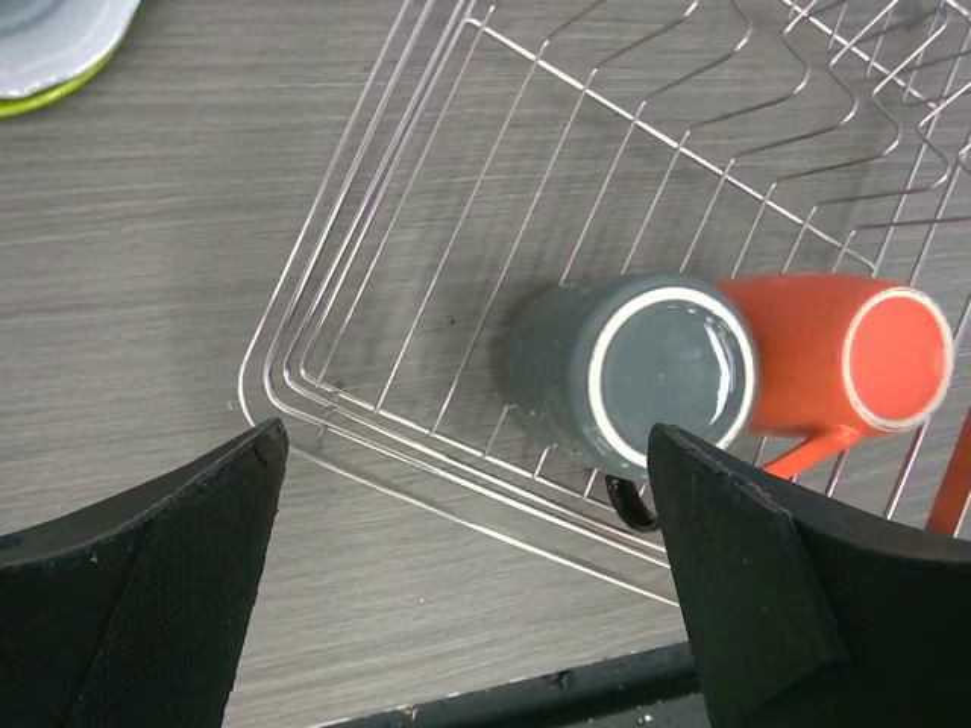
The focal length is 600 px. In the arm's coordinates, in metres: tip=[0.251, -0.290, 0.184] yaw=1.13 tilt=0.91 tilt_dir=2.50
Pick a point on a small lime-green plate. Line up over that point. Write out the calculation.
Small lime-green plate: at (65, 90)
Where the gripper would land: (395, 405)
Gap right in the image ≈ -0.145 m
Gap up in the image ≈ 0.139 m
Image right, in the arm's axes = (cos(yaw), sin(yaw)) = (cos(1.13), sin(1.13)) = (0.427, 0.904)
Image up, in the arm's axes = (-sin(yaw), cos(yaw)) = (-0.904, 0.427)
Move = gap right * image right + gap up * image up = -0.145 * (0.427, 0.904) + 0.139 * (-0.904, 0.427) = (-0.188, -0.072) m
New position = tip + move = (0.251, -0.290) + (-0.188, -0.072) = (0.063, -0.362) m
Length of the move = sqrt((-0.188)^2 + (-0.072)^2) = 0.201 m
Lined up already (within 0.02 m)? 0.201 >= 0.02, so no
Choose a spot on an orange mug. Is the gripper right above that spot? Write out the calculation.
Orange mug: at (854, 348)
Where the gripper would land: (395, 405)
Gap right in the image ≈ 0.158 m
Gap up in the image ≈ 0.026 m
Image right, in the arm's axes = (cos(yaw), sin(yaw)) = (cos(1.13), sin(1.13)) = (0.427, 0.904)
Image up, in the arm's axes = (-sin(yaw), cos(yaw)) = (-0.904, 0.427)
Move = gap right * image right + gap up * image up = 0.158 * (0.427, 0.904) + 0.026 * (-0.904, 0.427) = (0.044, 0.154) m
New position = tip + move = (0.251, -0.290) + (0.044, 0.154) = (0.295, -0.136) m
Length of the move = sqrt(0.044^2 + 0.154^2) = 0.160 m
Lined up (within 0.02 m)? 0.160 >= 0.02, so no
